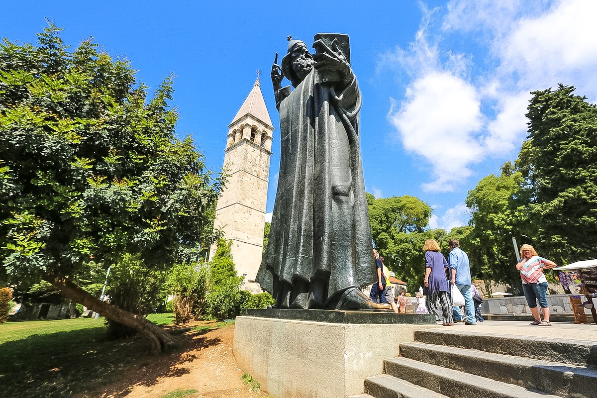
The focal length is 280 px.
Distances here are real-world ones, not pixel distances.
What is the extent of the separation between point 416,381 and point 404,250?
2865 centimetres

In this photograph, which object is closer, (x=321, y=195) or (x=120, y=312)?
(x=321, y=195)

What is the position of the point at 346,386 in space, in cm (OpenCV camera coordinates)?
(41, 161, 239)

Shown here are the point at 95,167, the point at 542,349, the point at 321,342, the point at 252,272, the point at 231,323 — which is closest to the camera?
the point at 542,349

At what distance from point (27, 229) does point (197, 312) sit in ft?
23.9

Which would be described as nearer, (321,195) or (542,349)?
(542,349)

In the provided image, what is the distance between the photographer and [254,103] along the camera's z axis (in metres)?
37.8

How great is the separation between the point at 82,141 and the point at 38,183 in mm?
1175

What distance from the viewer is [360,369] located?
2545 mm

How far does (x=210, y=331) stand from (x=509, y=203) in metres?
23.6

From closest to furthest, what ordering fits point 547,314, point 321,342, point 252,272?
point 321,342
point 547,314
point 252,272

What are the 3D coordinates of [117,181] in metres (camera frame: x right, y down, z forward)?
(-3.67, -0.36, 5.66)

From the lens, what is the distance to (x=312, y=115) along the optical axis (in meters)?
4.45

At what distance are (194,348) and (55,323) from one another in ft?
44.5

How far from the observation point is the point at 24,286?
5.88 meters

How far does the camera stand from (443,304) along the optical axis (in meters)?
5.47

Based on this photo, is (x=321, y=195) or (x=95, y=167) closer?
(x=321, y=195)

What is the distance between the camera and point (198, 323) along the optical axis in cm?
1009

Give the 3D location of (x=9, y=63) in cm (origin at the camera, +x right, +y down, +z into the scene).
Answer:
(-602, -281, 580)

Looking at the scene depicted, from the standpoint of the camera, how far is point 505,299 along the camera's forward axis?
13141 mm

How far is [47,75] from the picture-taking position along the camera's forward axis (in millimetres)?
5789

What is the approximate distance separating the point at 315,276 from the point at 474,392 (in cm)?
197

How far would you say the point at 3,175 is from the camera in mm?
4434
